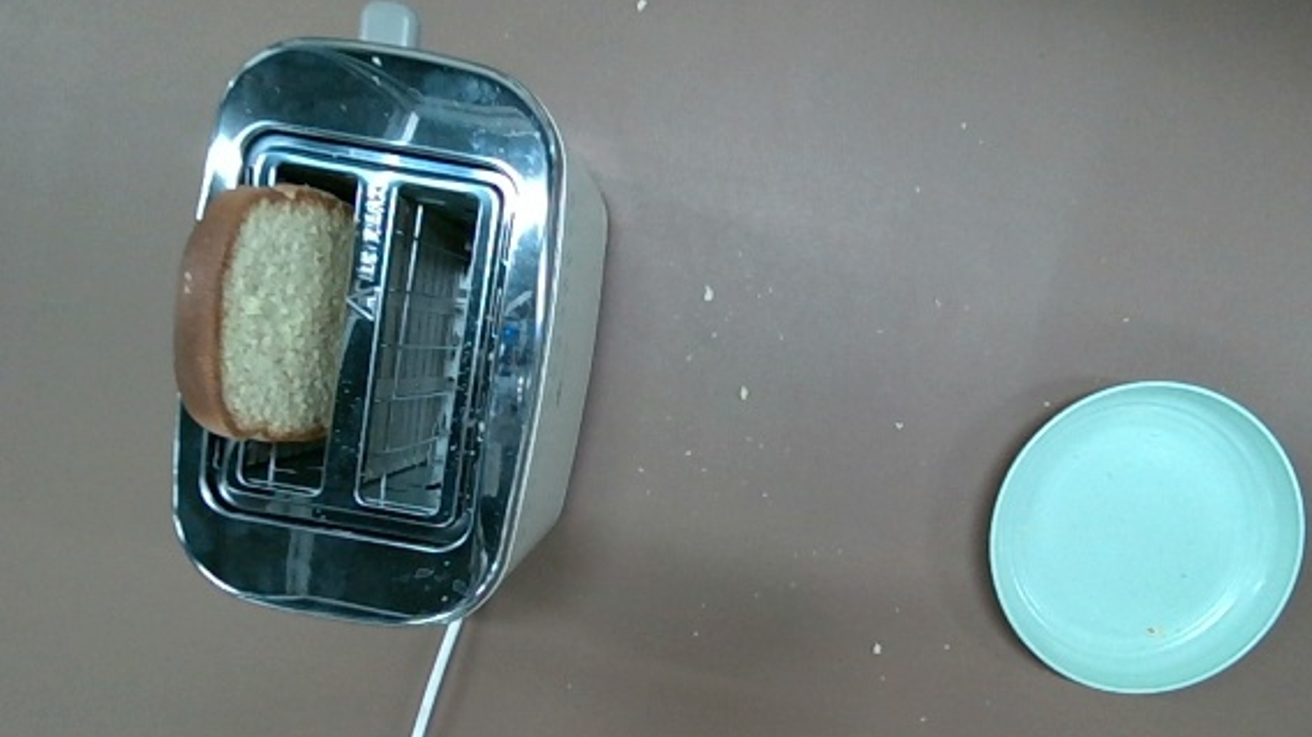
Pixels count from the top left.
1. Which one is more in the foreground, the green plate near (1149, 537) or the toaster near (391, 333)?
the toaster
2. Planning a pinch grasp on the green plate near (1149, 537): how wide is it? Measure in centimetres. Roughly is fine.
20 cm
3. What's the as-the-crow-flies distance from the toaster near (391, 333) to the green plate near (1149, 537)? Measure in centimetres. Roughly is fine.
47 cm
